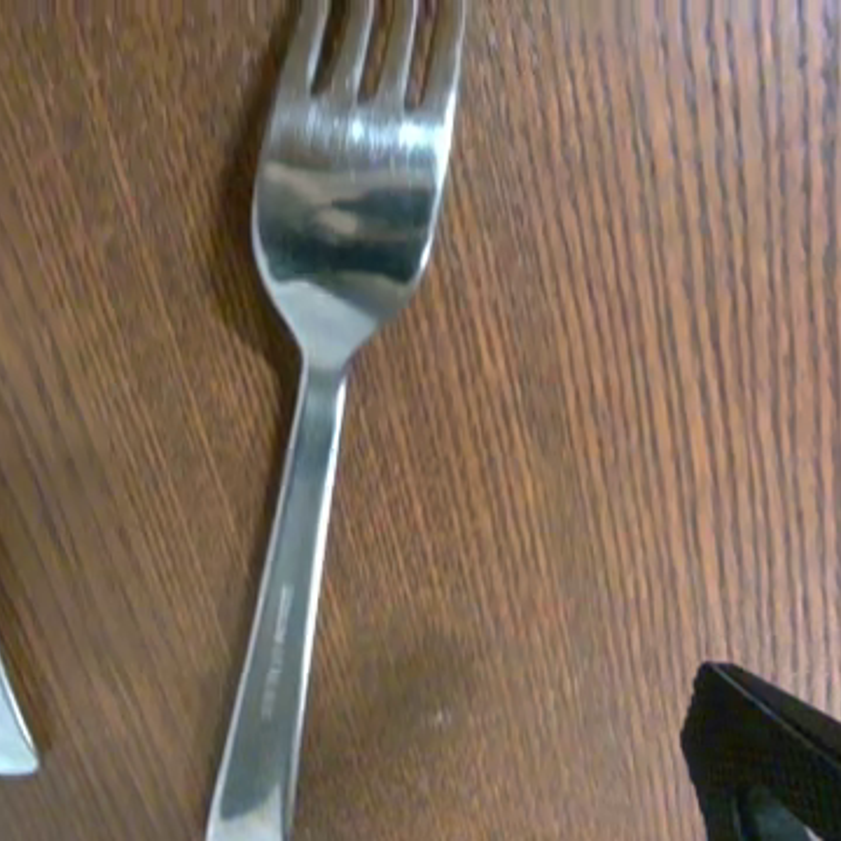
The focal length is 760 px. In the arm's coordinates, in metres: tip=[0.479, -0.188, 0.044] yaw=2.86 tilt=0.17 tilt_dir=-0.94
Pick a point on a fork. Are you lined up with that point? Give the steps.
Fork: pixel (330, 328)
Going straight down, the gripper lands at: (362, 522)
Gap right in the picture ≈ -0.006 m
Gap up in the picture ≈ 0.038 m
Picture right, in the arm's axes = (cos(yaw), sin(yaw)) = (cos(2.86), sin(2.86)) = (-0.961, 0.278)
Picture up, in the arm's axes = (-sin(yaw), cos(yaw)) = (-0.278, -0.961)
Move = gap right × picture right + gap up × picture up = -0.006 × (-0.961, 0.278) + 0.038 × (-0.278, -0.961) = (-0.005, -0.038) m
New position = tip + move = (0.479, -0.188) + (-0.005, -0.038) = (0.474, -0.226) m
Distance to move = √((-0.005)² + (-0.038)²) = 0.038 m
Lined up (within 0.02 m)? 0.038 ≥ 0.02, so no
